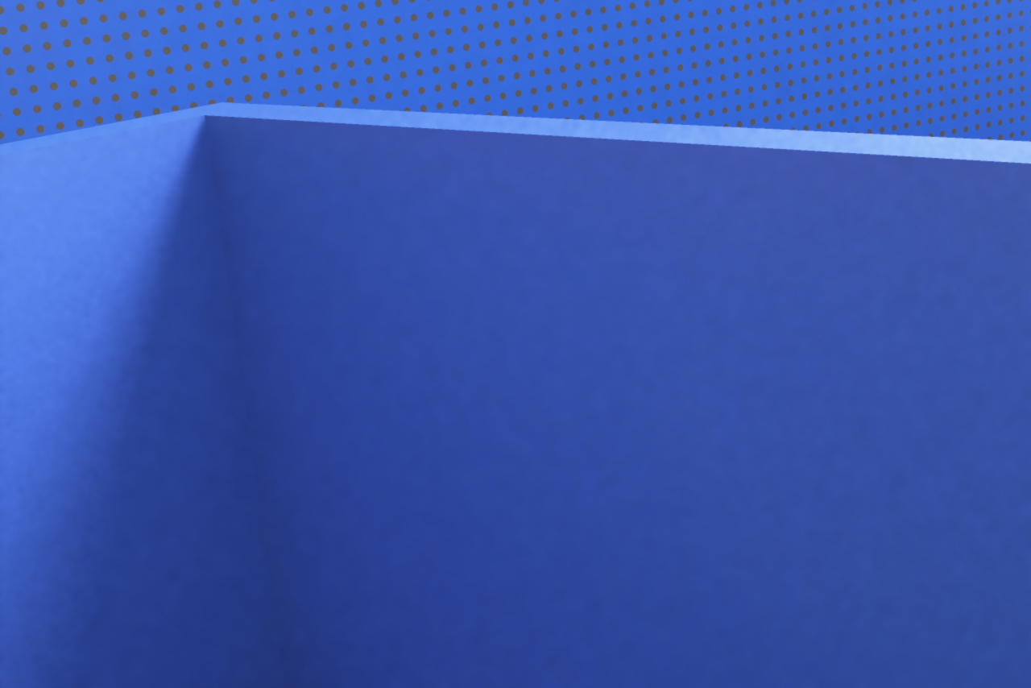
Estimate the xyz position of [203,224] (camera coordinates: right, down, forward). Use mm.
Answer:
(-52, -20, 287)

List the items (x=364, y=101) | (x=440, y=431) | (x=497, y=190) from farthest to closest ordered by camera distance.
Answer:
(x=364, y=101) > (x=440, y=431) > (x=497, y=190)

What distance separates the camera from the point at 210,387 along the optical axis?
292mm

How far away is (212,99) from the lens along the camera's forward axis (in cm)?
357.7

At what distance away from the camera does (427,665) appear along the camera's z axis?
0.28m

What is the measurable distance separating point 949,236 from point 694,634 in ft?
0.23

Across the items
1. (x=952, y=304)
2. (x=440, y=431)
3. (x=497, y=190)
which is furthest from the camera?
(x=440, y=431)

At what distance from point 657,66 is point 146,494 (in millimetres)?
3857

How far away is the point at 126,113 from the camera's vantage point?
11.480ft

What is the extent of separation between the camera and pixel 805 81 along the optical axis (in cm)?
427.0

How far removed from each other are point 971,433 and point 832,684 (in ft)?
0.14

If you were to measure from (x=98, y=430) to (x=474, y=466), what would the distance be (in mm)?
65

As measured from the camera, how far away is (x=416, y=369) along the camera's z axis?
260 mm

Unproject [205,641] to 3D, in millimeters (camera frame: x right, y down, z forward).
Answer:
(-53, 51, 298)

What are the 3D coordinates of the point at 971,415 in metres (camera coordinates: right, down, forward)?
(0.050, 0.008, 0.191)

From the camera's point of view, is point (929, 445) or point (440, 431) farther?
point (440, 431)

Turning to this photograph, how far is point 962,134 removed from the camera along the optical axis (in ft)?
14.88

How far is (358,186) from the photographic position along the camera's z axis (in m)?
0.26

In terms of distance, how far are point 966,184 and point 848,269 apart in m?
0.02

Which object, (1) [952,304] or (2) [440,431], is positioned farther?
(2) [440,431]

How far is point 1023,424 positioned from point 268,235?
0.444 feet

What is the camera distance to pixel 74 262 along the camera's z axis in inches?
10.66
